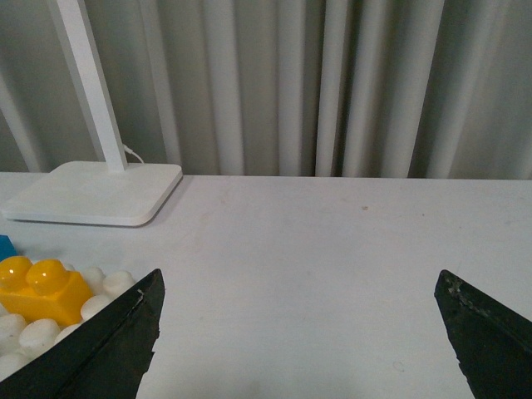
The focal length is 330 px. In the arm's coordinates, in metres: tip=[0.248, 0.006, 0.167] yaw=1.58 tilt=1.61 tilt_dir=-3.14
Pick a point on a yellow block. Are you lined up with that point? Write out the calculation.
Yellow block: pixel (41, 290)
Going straight down, the gripper lands: below the picture
Error right in the picture ≈ -0.176 m
Error up in the picture ≈ 0.105 m
Picture right, in the arm's axes = (cos(yaw), sin(yaw)) = (cos(1.58), sin(1.58)) = (-0.009, 1.000)
Picture up, in the arm's axes = (-sin(yaw), cos(yaw)) = (-1.000, -0.009)
Move = error right * picture right + error up * picture up = -0.176 * (-0.009, 1.000) + 0.105 * (-1.000, -0.009) = (-0.103, -0.177) m
New position = tip + move = (0.248, 0.006) + (-0.103, -0.177) = (0.145, -0.171) m
Length of the move = sqrt((-0.103)^2 + (-0.177)^2) = 0.205 m
Lined up (within 0.02 m)? 0.205 >= 0.02, so no
